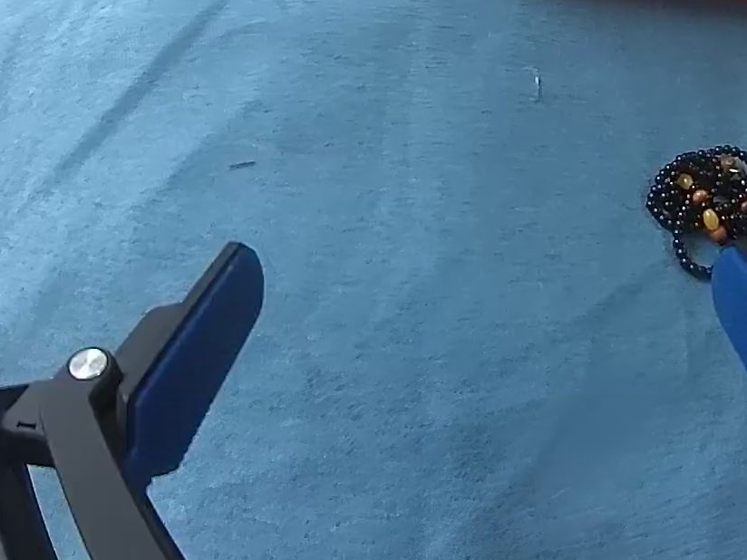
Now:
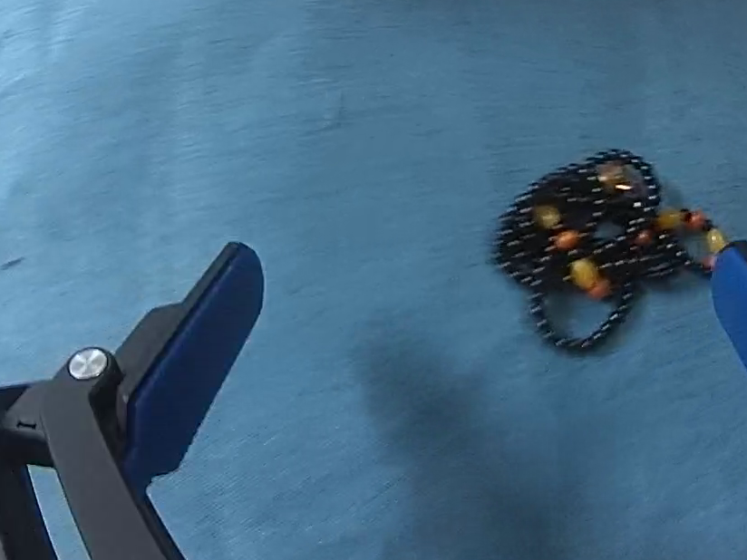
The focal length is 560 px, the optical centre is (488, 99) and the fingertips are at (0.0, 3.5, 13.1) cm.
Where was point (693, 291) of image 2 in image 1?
out of view
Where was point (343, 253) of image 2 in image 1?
[546, 187]
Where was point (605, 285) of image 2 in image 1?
[722, 231]
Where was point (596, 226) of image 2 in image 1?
[716, 192]
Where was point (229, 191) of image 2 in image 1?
[458, 134]
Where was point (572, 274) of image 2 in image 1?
[701, 220]
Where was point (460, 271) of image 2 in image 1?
[625, 211]
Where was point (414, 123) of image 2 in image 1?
[593, 109]
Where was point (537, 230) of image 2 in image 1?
[678, 189]
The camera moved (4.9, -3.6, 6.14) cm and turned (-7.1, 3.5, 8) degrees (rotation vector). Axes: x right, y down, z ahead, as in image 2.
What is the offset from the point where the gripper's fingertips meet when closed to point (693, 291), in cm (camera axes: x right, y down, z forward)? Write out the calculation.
Match in image 1: out of view, so can't triangulate
Estimated depth ≈ 15.0 cm
Right of the camera ≈ 6.1 cm
Down from the camera ≈ 5.7 cm
From the fingertips = (right, down, depth) - fingertips = (6.1, 5.7, 15.0) - (0.0, 3.5, 13.1) = (6.1, 2.2, 1.9) cm
If I closed now, would that point be between the fingertips? no
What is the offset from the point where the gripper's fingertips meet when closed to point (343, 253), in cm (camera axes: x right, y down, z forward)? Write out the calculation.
Match in image 1: (546, 187)
Lens distortion: small
Corrected for the turn = (546, 187) rotated by (7.1, -3.5, -8) degrees = (518, 110)
Shift in x = 518 - 343 = 175 px
Pixels from centre = 518 - 488 = 30 px
Depth = (focal length · move right - pixels from centre · move ahead) / shift = (560 · 4.9 - 30 · 6.14) / 175 = (2744 - 184.2) / 175 = 2559.8 / 175 = 14.6 cm
Right of the camera ≈ -4.0 cm
Down from the camera ≈ 4.2 cm
From the fingertips = (right, down, depth) - fingertips = (-4.0, 4.2, 14.6) - (0.0, 3.5, 13.1) = (-4.0, 0.7, 1.5) cm
If I closed now, would that point be between the fingertips? maybe
